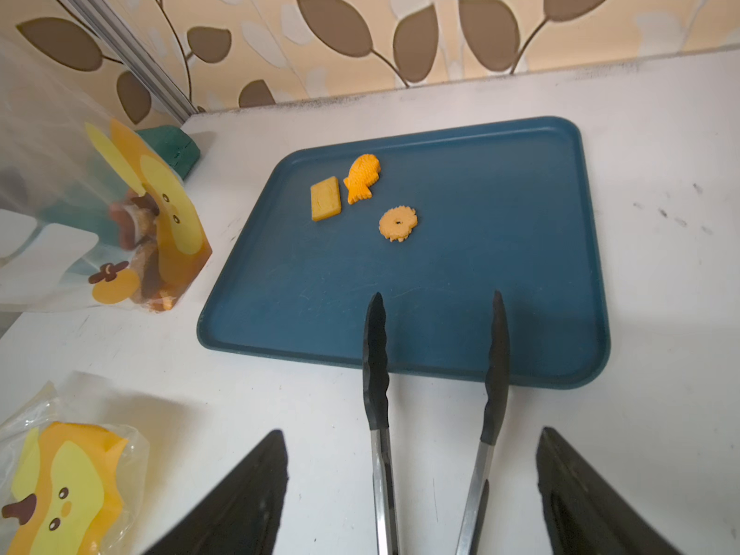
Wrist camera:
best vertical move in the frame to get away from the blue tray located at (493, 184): down
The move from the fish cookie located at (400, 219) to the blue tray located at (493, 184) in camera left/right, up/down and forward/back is 10 centimetres right, 3 centimetres up and 0 centimetres back.
